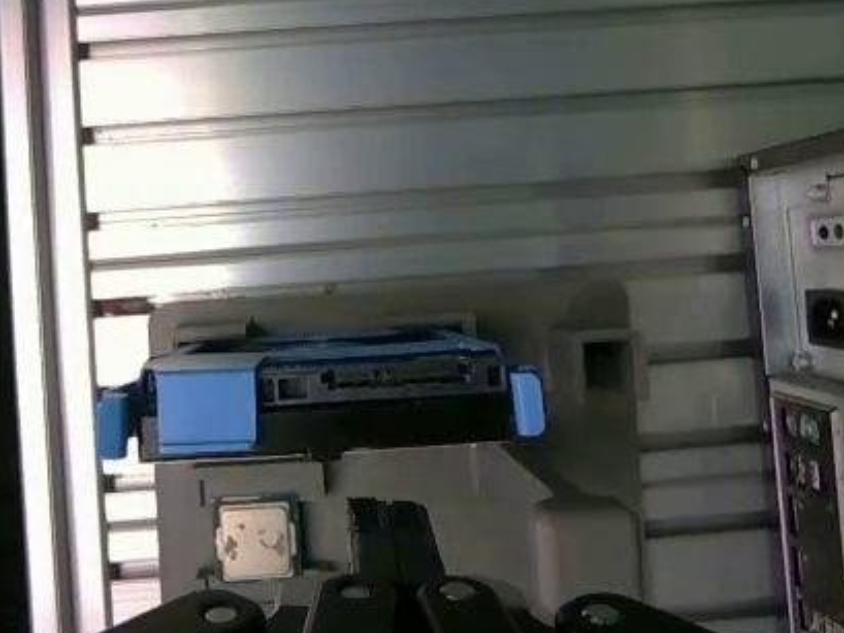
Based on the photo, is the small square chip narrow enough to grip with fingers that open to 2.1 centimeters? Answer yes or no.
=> no
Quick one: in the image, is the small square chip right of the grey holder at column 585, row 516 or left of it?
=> left
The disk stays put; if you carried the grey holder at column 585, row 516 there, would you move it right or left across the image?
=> left
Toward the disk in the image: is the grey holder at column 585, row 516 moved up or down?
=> up
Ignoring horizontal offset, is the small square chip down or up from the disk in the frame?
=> down
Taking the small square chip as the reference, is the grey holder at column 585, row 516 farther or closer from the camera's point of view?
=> closer
